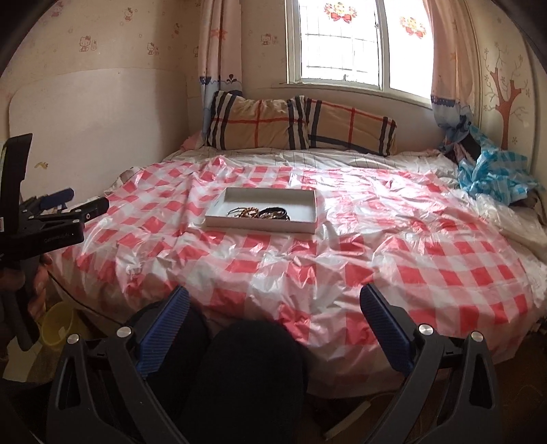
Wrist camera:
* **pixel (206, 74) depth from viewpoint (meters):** 1.00
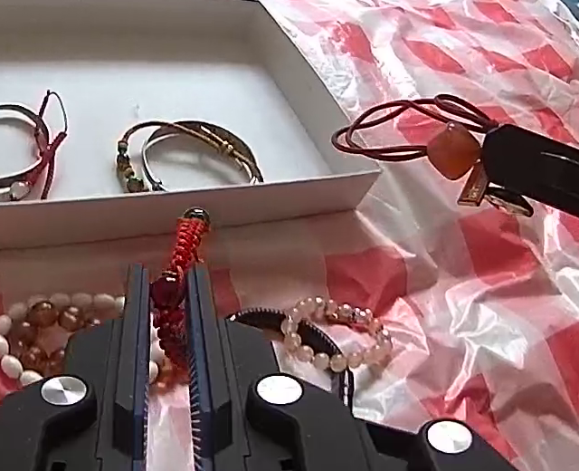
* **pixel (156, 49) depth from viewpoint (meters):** 0.37
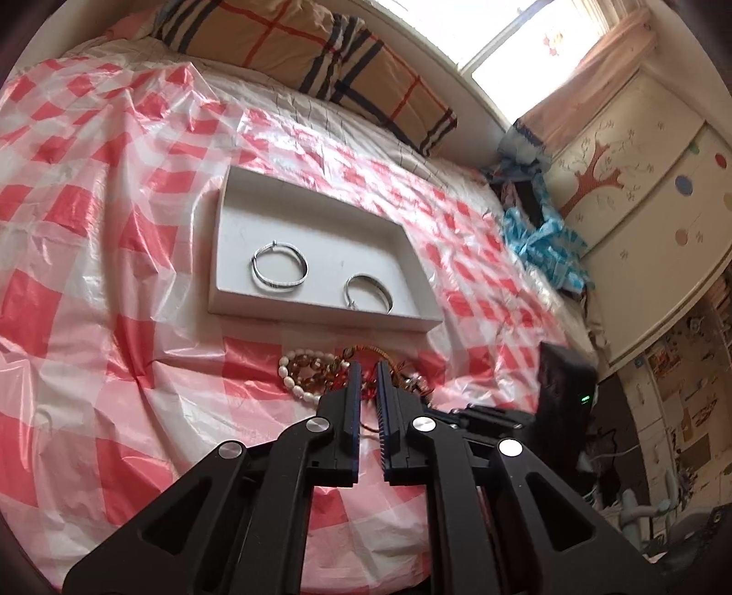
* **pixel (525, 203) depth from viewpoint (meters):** 1.30
